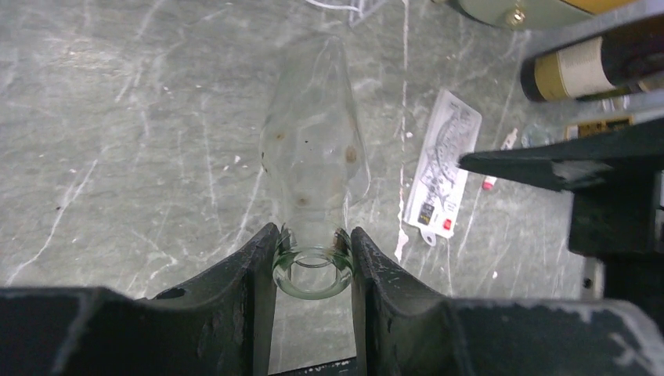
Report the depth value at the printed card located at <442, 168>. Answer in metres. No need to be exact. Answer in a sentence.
From where the picture was taken, the printed card located at <442, 168> is about 0.43 metres away.
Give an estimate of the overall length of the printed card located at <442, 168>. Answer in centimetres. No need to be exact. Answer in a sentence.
Physically, the printed card located at <442, 168> is about 19 centimetres in length.
